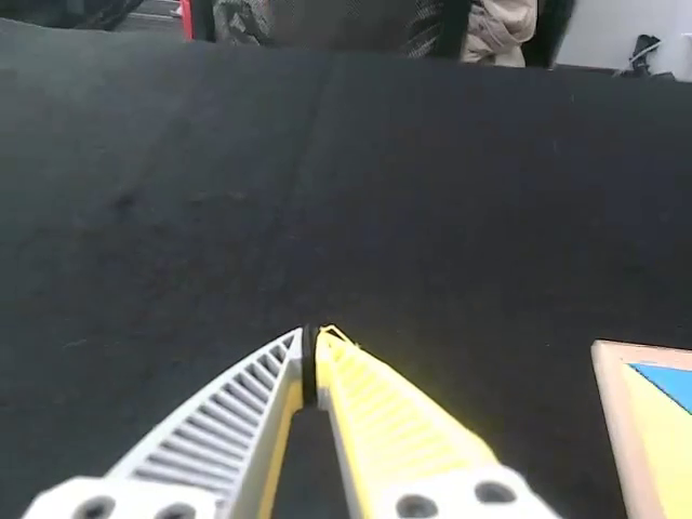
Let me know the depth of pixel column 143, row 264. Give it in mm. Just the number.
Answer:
281
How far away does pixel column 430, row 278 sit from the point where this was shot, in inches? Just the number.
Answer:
10.8
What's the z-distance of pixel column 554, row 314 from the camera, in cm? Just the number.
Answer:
26.1
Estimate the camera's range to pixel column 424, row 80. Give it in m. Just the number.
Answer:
0.395
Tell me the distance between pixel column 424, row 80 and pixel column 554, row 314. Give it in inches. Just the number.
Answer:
8.7
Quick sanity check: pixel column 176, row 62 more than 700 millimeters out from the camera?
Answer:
No
